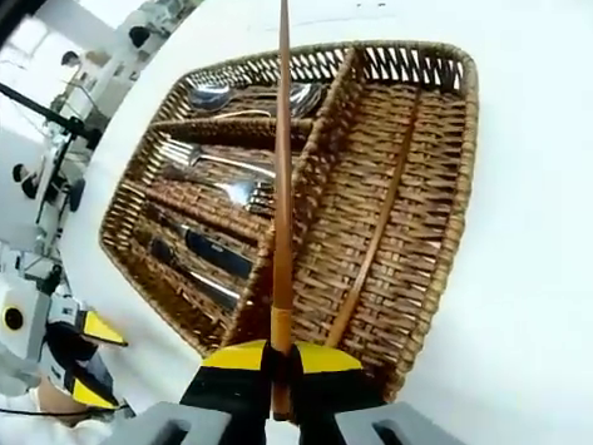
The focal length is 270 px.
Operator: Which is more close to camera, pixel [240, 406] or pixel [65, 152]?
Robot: Pixel [240, 406].
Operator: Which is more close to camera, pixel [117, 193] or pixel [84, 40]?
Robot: Pixel [117, 193].
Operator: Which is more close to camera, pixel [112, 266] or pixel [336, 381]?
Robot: Pixel [336, 381].
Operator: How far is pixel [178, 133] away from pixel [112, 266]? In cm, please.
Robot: 23 cm.
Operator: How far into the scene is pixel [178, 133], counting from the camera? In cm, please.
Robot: 29 cm.
